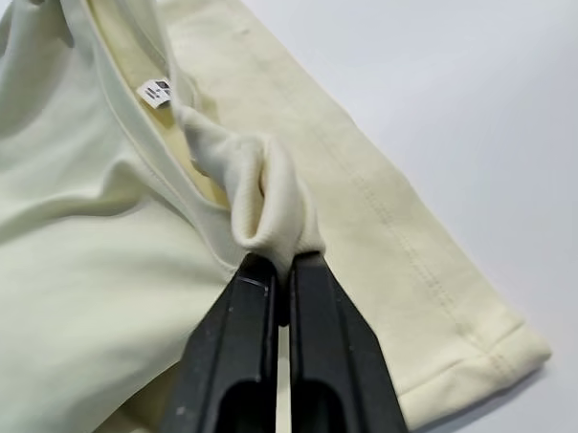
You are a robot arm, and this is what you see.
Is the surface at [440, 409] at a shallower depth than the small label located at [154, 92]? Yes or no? yes
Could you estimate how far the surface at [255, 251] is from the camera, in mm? 75
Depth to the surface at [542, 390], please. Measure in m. 0.103
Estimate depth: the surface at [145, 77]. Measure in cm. 18.5
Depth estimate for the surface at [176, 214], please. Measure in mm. 146
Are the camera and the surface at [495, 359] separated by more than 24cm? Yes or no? no
